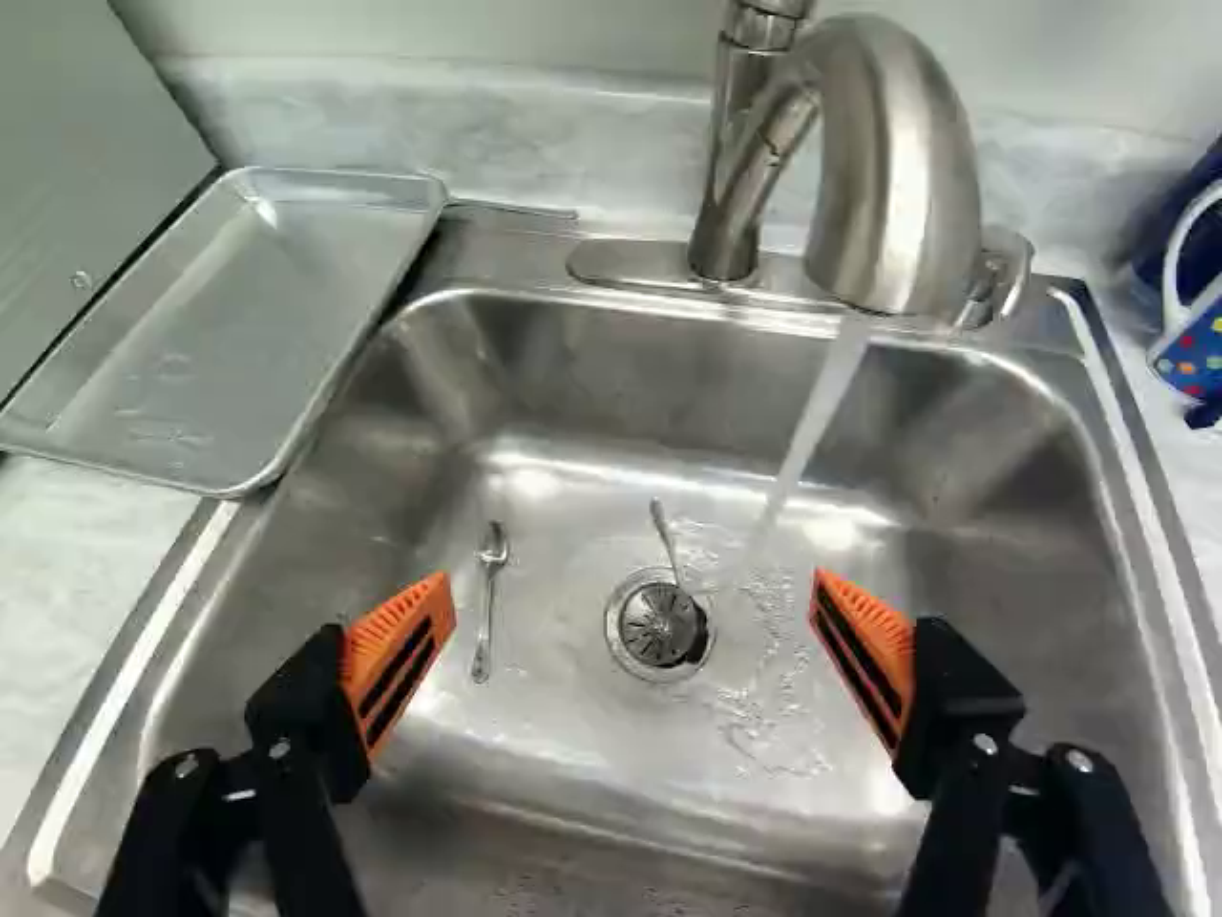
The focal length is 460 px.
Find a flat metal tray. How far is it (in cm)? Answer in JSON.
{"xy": [241, 335], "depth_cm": 36.5}
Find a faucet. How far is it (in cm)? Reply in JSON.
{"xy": [894, 174], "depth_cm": 13.1}
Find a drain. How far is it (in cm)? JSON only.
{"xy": [655, 625], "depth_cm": 47.2}
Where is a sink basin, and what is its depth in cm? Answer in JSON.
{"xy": [547, 734], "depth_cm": 42.8}
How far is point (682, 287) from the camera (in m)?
0.374
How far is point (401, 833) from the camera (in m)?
0.351
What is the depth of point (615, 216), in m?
0.429
